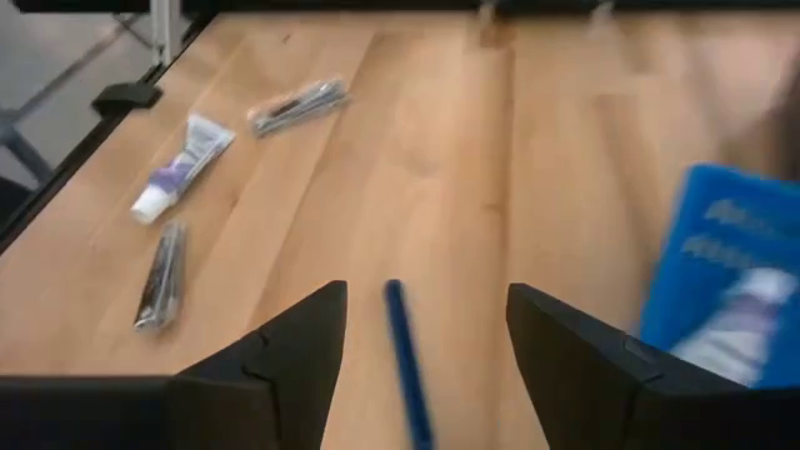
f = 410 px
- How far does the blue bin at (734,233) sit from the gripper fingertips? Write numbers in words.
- Eighteen centimetres.
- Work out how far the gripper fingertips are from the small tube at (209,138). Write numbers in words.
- Twenty-seven centimetres.
